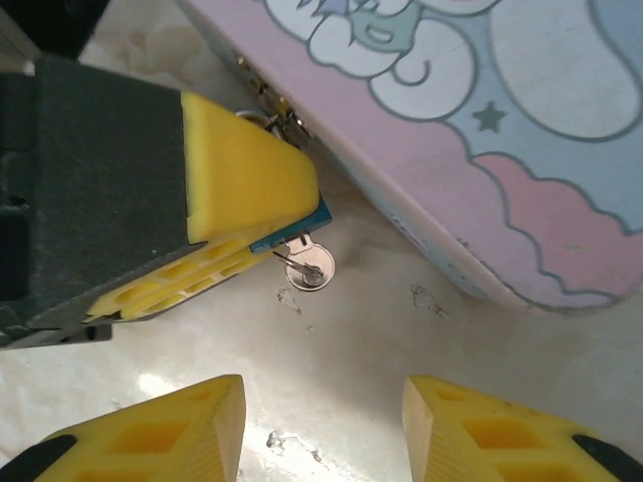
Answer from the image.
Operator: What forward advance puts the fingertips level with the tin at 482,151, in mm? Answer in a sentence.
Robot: The tin at 482,151 lies ahead of the gripper tips, along the gripper axis, by 5 millimeters.
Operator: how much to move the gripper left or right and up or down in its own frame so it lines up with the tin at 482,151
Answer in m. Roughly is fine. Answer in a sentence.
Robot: In gripper coordinates, pointing the fingers straight at the tin at 482,151 calls for a shift of 0.03 meters right and 0.06 meters up.
